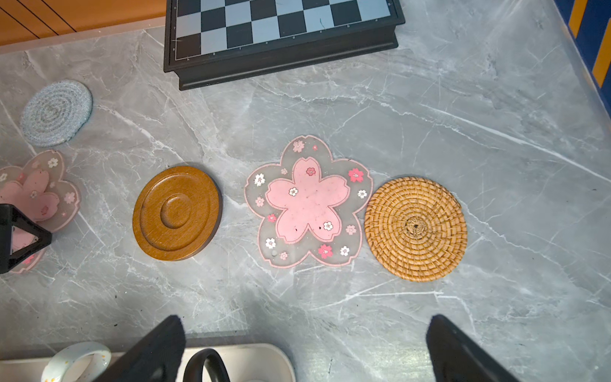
[request] Which sits closer to the camera, the grey-blue knitted coaster or the surface at [217, 339], in this frame?
[reply] The surface at [217, 339].
[request] What's the as-the-crow-flies distance from the brown ringed disc at [176, 212] to the surface at [580, 143]? A rough figure will do.
[reply] About 48 cm.
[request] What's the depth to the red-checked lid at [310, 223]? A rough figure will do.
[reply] Red-checked lid not found.
[request] Can the camera see the rattan coaster right now? Answer yes or no.
[reply] Yes.
[request] What depth would a depth sensor at the camera report for the surface at [359, 253]? A rough figure will do.
[reply] About 28 cm.
